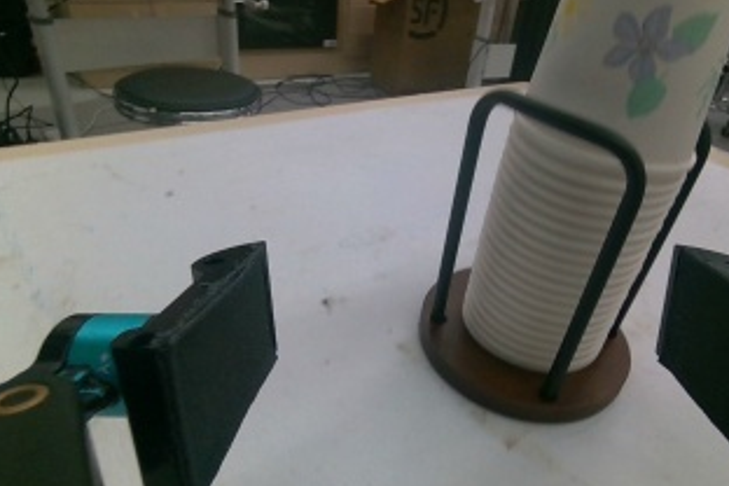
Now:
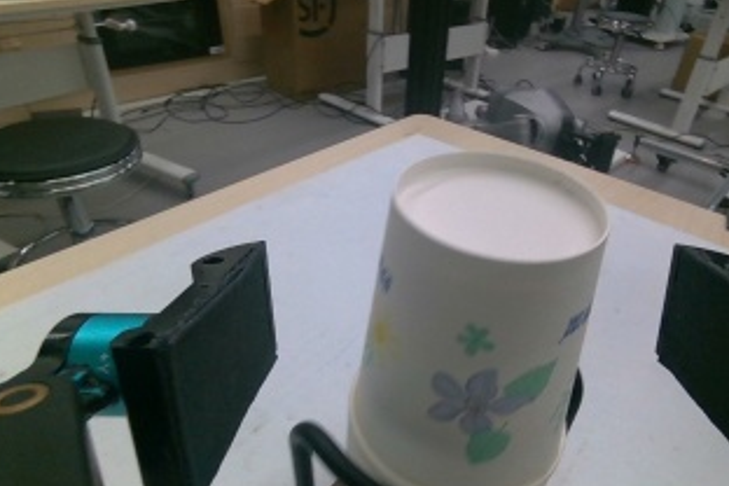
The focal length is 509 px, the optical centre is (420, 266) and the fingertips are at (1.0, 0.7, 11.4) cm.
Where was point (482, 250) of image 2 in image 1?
out of view
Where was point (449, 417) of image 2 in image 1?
[622, 61]
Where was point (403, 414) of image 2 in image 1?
[578, 75]
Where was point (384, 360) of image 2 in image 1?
[570, 29]
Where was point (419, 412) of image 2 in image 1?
[595, 64]
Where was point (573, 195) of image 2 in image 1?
out of view
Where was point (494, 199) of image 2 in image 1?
out of view
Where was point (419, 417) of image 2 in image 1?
[594, 69]
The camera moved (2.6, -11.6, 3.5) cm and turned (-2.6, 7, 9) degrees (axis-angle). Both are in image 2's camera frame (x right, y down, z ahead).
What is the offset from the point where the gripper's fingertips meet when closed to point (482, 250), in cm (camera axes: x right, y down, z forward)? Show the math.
In image 1: out of view, so can't triangulate
Estimated depth ~ 11.3 cm
Right of the camera = (x - centre x) * depth / focal length = (482 - 420) * 11.3 / 509 = 1.4 cm
Down from the camera = (y - centre y) * depth / focal length = (250 - 266) * 11.3 / 509 = -0.4 cm
Offset = (right, down, depth) - fingertips = (1.4, -0.4, 11.3) - (1.0, 0.7, 11.4) = (0.4, -1.1, -0.1) cm
If I closed now, would that point be between the fingertips? maybe
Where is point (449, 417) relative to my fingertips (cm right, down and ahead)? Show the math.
In image 1: (622, 61)
Lens distortion: small
Corrected for the turn = (622, 61) rotated by (2.6, -7, -9) degrees = (521, 18)
Parallax in y = 18 - 417 = -399 px
Pixels from centre = 18 - 266 = -248 px
Depth = (focal length * move down - pixels from centre * move ahead) / parallax = (509 * (-11.6) - (-248) * 3.5) / (-399) = (-5904.4 - (-868)) / (-399) = -5036.4 / (-399) = 12.6 cm
Right of the camera = (x - centre x) * depth / focal length = (449 - 420) * 12.6 / 509 = 0.7 cm
Down from the camera = (y - centre y) * depth / focal length = (417 - 266) * 12.6 / 509 = 3.7 cm
Offset = (right, down, depth) - fingertips = (0.7, 3.7, 12.6) - (1.0, 0.7, 11.4) = (-0.3, 3.0, 1.2) cm
If I closed now, would that point be between the fingertips? no
